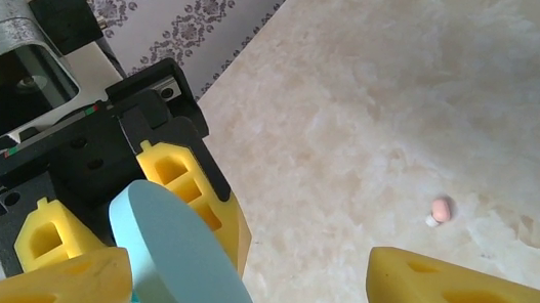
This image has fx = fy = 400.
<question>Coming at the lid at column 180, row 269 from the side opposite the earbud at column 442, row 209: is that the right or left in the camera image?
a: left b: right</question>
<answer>a</answer>
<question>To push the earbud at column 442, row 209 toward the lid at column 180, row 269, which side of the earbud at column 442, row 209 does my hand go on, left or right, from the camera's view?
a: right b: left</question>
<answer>a</answer>
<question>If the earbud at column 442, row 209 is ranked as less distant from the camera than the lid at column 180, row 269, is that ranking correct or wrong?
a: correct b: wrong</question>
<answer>b</answer>
